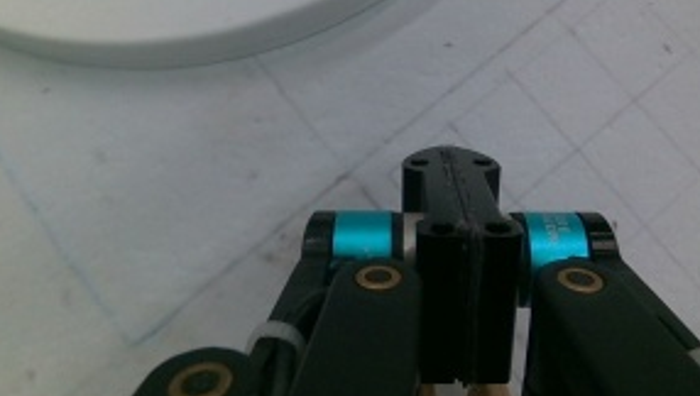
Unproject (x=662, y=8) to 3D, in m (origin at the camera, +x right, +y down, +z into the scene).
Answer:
(0.081, -0.049, 0.129)

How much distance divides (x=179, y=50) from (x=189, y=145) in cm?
2.4

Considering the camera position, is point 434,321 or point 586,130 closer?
point 434,321

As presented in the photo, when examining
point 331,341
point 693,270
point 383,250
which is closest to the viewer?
point 331,341

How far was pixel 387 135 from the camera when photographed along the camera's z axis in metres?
0.131

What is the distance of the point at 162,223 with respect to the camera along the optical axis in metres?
0.134

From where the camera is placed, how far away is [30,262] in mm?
136

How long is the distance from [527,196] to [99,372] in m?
0.109

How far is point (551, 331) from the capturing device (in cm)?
6.7

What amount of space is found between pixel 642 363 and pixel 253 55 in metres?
0.113

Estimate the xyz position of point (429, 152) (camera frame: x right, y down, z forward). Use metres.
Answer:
(0.017, -0.010, 0.112)

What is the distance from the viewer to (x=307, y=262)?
84mm

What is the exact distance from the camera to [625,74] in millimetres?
127

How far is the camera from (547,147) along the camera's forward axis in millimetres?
127

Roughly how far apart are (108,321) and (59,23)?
0.238 ft

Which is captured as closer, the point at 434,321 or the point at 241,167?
the point at 434,321

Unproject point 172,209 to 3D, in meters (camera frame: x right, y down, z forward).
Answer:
(-0.043, 0.003, 0.134)

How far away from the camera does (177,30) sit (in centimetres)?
12.8

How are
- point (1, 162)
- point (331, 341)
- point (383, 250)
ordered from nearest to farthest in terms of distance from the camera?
point (331, 341) → point (383, 250) → point (1, 162)

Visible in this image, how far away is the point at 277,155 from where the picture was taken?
0.438 feet

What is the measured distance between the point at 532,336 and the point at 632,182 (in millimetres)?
70

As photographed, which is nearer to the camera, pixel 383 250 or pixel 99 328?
pixel 383 250

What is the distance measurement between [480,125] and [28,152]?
11.4 centimetres
